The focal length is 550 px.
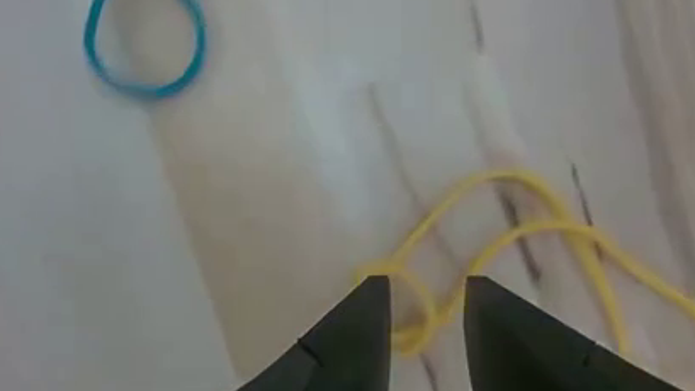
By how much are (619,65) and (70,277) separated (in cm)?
15.2

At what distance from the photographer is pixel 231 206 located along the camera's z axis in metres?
0.134

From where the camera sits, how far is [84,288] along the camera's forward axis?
0.420ft

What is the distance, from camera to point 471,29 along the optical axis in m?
0.144

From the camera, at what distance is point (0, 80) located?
127 mm

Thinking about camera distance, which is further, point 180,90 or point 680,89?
point 680,89

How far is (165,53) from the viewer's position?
0.132 metres

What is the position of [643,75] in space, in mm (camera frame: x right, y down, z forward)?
(84, -34, 152)

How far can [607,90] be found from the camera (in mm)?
150

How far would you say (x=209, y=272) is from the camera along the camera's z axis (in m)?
0.132

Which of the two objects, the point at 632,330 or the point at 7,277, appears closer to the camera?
the point at 7,277

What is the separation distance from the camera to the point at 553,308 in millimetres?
146

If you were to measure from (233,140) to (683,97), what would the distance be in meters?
0.127

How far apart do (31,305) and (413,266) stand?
0.089 m

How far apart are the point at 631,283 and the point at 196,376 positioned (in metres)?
0.118

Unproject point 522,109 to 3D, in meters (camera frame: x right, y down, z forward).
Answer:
(0.047, -0.023, 0.146)

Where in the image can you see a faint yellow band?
(570,232)
